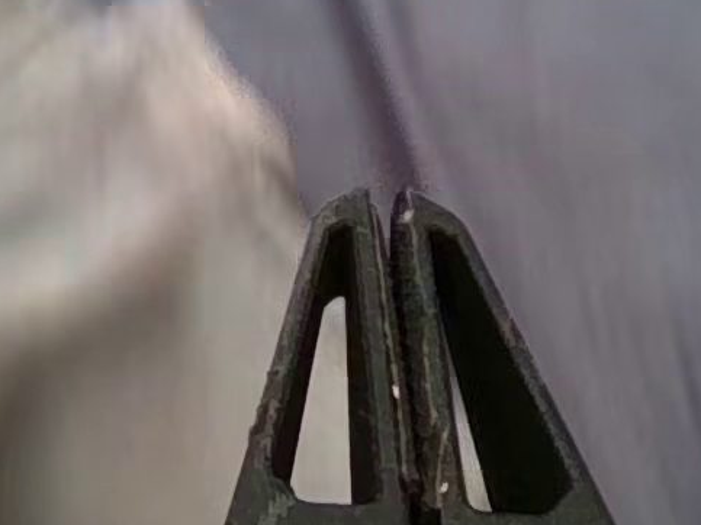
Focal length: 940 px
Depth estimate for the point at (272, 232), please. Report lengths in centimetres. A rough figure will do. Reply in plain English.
The image puts the point at (272, 232) at a depth of 32 centimetres.
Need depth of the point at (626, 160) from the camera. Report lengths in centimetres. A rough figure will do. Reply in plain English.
The range from the camera to the point at (626, 160) is 33 centimetres.
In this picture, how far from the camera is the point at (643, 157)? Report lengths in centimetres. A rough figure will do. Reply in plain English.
The scene depth at the point at (643, 157) is 33 centimetres.
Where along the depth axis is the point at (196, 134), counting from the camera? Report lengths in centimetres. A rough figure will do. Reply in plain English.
Along the camera's viewing axis, the point at (196, 134) is 33 centimetres out.
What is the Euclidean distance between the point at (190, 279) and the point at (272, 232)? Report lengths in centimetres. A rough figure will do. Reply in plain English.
Taking depth into account, the point at (190, 279) and the point at (272, 232) are 3 centimetres apart.
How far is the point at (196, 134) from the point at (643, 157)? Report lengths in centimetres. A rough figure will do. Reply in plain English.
The actual distance between the point at (196, 134) and the point at (643, 157) is close to 15 centimetres.
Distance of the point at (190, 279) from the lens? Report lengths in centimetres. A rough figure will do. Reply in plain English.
Seen from the camera, the point at (190, 279) lies at a depth of 31 centimetres.
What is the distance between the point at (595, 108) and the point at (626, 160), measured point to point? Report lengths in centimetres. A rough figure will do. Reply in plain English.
From the point at (595, 108) to the point at (626, 160) it is 2 centimetres.
